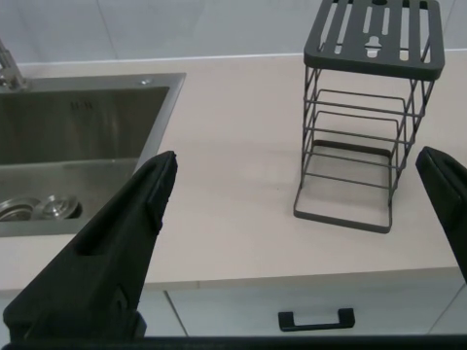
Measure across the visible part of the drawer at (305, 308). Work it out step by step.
Physical size ≈ 35.0 cm
Endpoints: (177, 311), (447, 305)
Apparent size = √((447 − 177)² + (311 − 305)²) = 270 px
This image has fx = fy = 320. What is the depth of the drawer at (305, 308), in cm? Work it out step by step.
Depth = focal length × physical size / apparent size = 320 × 35.0 / 270 = 41.5 cm
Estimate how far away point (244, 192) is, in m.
0.405
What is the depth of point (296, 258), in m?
0.337
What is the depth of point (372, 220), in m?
0.370
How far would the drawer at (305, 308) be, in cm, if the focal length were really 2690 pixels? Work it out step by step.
Depth = focal length × physical size / apparent size = 2690 × 35.0 / 270 = 348.7 cm
